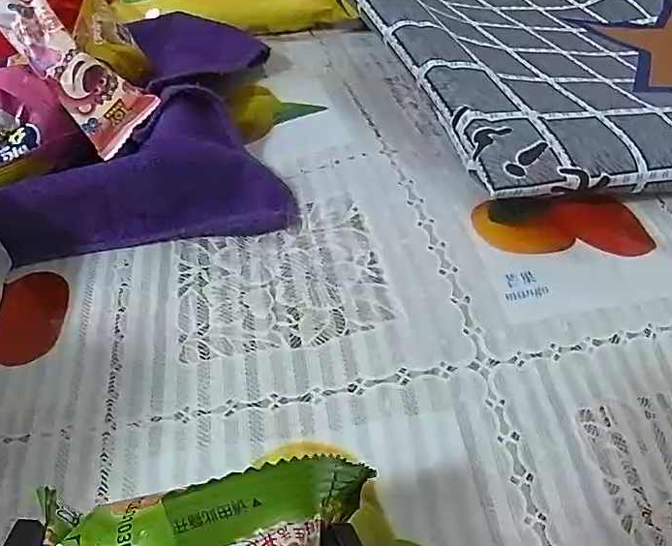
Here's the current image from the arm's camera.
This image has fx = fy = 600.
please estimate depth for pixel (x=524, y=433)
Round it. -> Close to 17 centimetres.
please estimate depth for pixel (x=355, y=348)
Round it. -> Close to 19 centimetres.
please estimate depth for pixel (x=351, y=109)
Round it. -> Close to 31 centimetres.
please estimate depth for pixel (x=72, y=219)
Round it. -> Close to 23 centimetres.
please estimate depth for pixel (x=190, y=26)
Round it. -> Close to 35 centimetres.
